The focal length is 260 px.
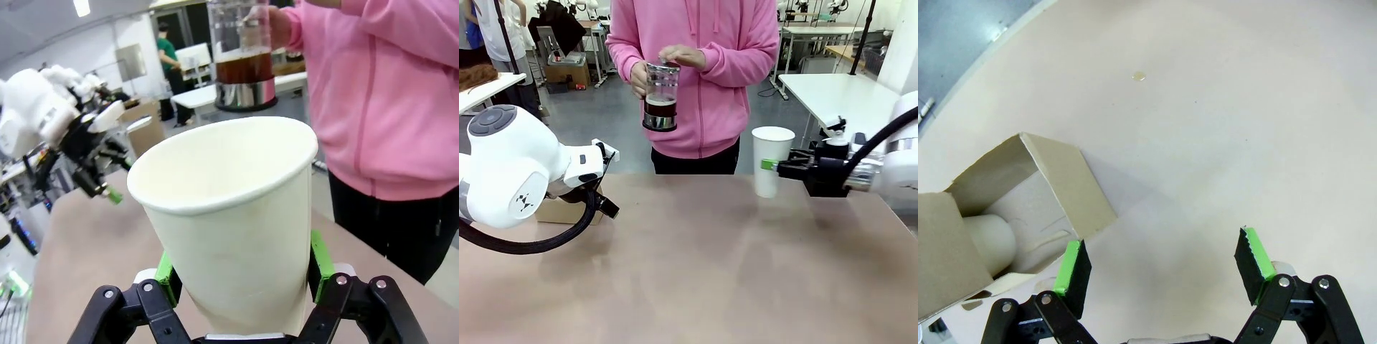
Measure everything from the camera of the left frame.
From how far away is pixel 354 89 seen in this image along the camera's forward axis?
0.353 metres

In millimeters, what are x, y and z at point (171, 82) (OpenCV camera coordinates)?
(-1016, -1663, 4266)

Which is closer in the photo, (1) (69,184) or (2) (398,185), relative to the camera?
(2) (398,185)

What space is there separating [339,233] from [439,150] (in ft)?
0.681

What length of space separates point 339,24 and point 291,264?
0.383 meters

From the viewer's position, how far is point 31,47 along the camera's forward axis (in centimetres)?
417.2

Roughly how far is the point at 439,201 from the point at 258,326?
411mm

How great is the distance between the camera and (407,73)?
271 millimetres

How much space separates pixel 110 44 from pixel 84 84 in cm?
420.4

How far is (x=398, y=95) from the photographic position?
0.295 metres

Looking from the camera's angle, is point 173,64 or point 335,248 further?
point 173,64

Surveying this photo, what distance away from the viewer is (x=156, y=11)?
199.77 inches

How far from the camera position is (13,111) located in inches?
14.27

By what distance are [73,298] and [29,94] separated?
0.384 m

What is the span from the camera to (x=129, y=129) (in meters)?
0.582

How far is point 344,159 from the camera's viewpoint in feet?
1.373

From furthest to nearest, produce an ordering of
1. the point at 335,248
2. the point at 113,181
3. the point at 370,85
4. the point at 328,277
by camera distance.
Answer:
the point at 113,181 → the point at 335,248 → the point at 370,85 → the point at 328,277

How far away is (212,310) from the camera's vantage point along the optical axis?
105 mm

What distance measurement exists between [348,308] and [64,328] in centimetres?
44.3

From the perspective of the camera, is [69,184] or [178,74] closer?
[69,184]

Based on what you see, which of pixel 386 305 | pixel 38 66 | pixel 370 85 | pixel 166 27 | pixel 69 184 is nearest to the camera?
pixel 386 305

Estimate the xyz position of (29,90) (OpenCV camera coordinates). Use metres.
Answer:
(-0.370, -0.162, 0.364)

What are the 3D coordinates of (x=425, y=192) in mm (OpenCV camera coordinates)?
(311, 23, 333)
